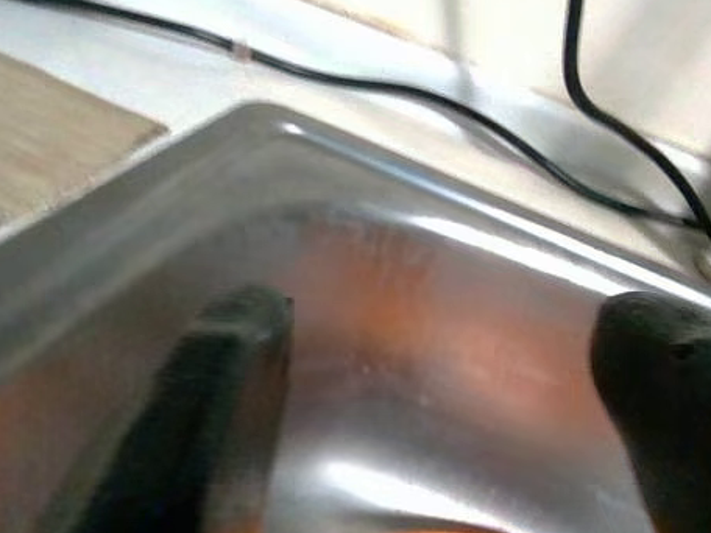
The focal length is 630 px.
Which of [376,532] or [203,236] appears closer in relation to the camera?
[203,236]

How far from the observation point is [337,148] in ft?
0.97

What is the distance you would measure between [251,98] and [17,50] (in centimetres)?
10.7

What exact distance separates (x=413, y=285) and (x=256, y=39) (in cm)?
17.9

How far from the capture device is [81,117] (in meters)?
0.26

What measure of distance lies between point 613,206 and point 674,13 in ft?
0.35

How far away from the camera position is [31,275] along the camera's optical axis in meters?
0.18

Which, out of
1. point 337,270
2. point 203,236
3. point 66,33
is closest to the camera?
point 203,236

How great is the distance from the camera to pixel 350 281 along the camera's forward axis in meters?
0.28

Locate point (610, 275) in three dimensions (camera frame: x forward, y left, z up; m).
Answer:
(0.280, -0.118, -0.004)

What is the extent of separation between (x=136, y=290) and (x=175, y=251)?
0.84 inches

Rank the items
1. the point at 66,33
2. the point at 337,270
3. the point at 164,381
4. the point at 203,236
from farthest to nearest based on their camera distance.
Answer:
the point at 66,33 > the point at 337,270 > the point at 203,236 > the point at 164,381

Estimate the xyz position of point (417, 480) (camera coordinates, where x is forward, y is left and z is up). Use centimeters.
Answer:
(35.0, -3.5, -12.0)

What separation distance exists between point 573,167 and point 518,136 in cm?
3.6

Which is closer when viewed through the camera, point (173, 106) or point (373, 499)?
point (173, 106)

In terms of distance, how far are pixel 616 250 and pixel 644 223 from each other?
0.191 ft

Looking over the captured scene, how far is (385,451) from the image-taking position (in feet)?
1.15

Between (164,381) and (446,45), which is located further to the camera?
(446,45)

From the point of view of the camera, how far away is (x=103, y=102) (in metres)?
0.28

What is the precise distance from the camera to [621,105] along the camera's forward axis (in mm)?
345

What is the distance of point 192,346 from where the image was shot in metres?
0.08

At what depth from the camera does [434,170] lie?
0.994 ft

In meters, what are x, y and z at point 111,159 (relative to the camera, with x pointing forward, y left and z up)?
(0.242, 0.093, 0.041)
